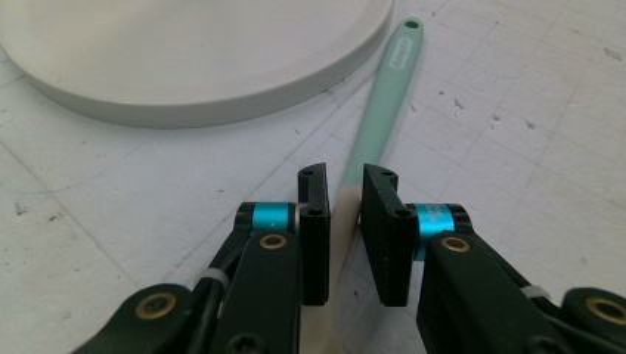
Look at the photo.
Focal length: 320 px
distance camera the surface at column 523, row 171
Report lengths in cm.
approx. 12.2 cm
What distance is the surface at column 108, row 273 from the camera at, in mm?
approx. 100 mm
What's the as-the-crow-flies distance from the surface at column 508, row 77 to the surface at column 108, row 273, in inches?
approx. 7.1 in
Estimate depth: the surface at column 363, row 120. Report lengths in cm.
approx. 13.2 cm
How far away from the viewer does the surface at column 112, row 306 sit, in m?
approx. 0.095 m
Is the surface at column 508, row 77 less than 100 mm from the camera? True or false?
false
